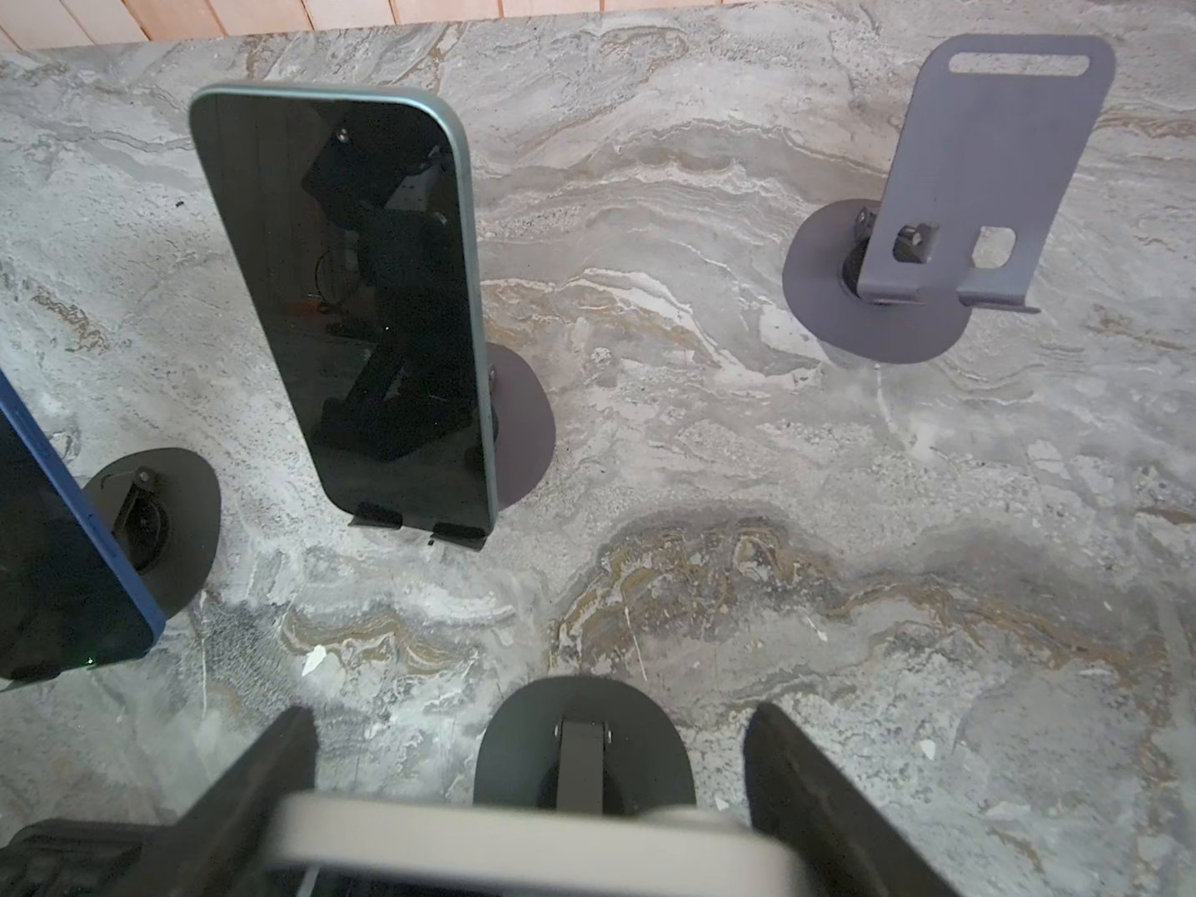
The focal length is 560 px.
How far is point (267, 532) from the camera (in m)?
0.263
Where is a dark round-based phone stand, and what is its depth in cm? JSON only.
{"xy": [581, 732], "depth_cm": 20.9}
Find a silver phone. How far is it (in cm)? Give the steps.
Pixel: (528, 854)
Edges: (271, 820), (806, 878)
Size in pixels = sqrt((806 - 271)**2 + (878 - 820)**2) = 538 px
Physical size ~ 6.3 cm
Distance from the camera = focal length * physical size / size in pixels = 560 * 6.3 / 538 = 6.6 cm
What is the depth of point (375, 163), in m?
0.133
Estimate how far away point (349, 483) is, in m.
0.212
